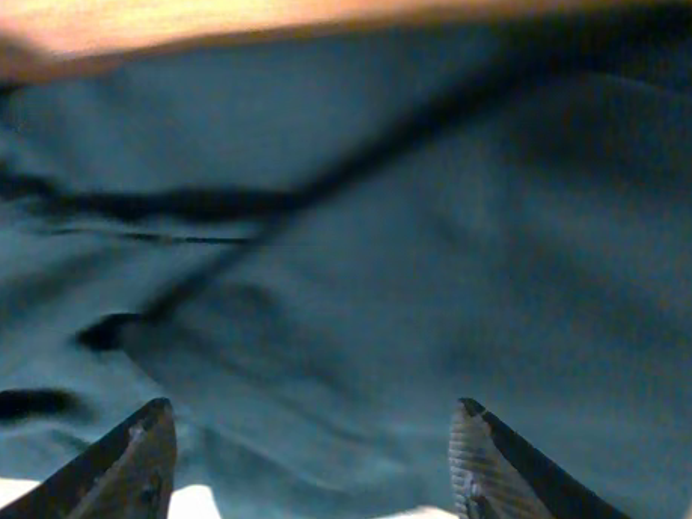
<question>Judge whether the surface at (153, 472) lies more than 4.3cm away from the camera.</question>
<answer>yes</answer>
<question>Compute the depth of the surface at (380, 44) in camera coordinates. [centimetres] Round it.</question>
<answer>16cm</answer>
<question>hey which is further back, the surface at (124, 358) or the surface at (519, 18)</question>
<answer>the surface at (124, 358)</answer>
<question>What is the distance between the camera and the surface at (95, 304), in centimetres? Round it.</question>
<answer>18cm</answer>
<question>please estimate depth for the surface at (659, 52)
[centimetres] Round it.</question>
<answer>15cm</answer>
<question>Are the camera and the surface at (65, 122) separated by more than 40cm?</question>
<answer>no</answer>
